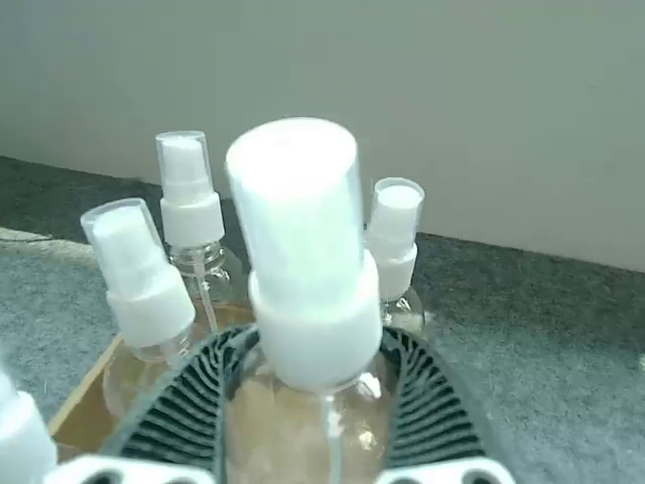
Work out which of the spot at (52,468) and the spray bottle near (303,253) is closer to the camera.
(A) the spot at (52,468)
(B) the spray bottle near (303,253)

(B) the spray bottle near (303,253)

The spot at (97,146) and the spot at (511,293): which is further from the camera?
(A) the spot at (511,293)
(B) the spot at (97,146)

(B) the spot at (97,146)

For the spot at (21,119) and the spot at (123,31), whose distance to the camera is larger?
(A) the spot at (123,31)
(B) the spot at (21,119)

(B) the spot at (21,119)

